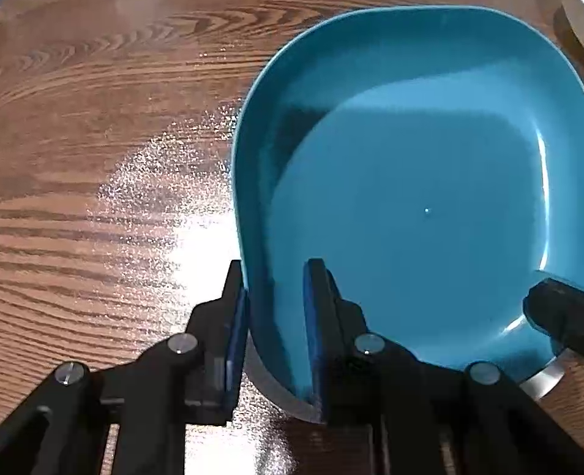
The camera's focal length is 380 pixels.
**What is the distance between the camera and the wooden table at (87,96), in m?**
around 0.198 metres

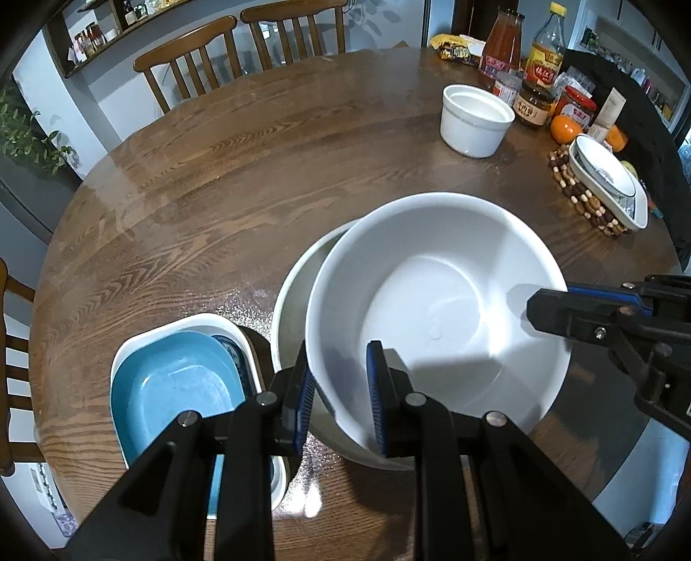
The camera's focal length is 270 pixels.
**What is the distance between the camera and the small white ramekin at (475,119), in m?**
around 0.193 metres

